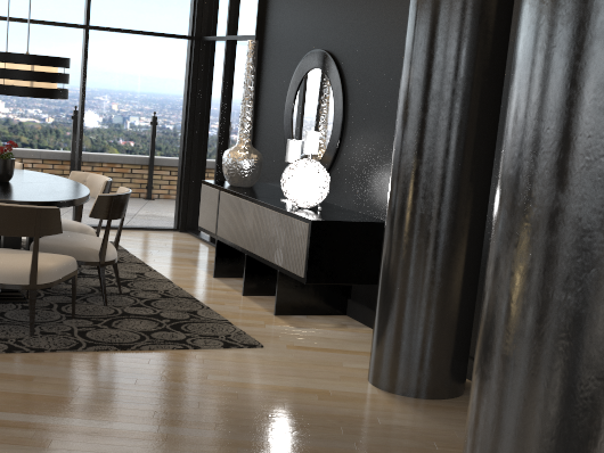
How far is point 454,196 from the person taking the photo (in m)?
5.38

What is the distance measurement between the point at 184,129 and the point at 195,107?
0.26 m

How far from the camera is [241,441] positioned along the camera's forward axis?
4578mm

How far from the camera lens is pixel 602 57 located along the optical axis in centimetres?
136

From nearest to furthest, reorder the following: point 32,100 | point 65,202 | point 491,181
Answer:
point 491,181, point 65,202, point 32,100

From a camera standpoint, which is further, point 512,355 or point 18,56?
point 18,56

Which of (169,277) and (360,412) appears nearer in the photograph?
(360,412)

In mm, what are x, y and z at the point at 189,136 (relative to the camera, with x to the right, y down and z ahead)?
(-1177, -947, 10517)

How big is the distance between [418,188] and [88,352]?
2112 mm

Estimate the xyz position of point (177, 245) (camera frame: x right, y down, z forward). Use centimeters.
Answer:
(-122, 19, 981)

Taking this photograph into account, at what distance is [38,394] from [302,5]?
14.8ft

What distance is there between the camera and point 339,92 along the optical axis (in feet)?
25.0

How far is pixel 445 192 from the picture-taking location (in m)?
5.37

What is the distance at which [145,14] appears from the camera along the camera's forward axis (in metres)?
10.2

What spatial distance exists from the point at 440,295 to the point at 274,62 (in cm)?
396

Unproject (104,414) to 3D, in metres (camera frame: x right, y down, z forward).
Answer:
(-0.94, 0.90, 4.74)

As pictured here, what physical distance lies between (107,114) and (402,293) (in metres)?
5.59

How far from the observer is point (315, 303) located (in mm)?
7294

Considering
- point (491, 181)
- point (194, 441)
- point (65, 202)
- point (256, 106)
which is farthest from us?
point (256, 106)

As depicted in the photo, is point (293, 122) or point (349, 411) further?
point (293, 122)

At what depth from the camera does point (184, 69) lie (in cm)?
1050

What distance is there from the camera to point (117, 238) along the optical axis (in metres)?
7.20

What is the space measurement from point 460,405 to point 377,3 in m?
3.09
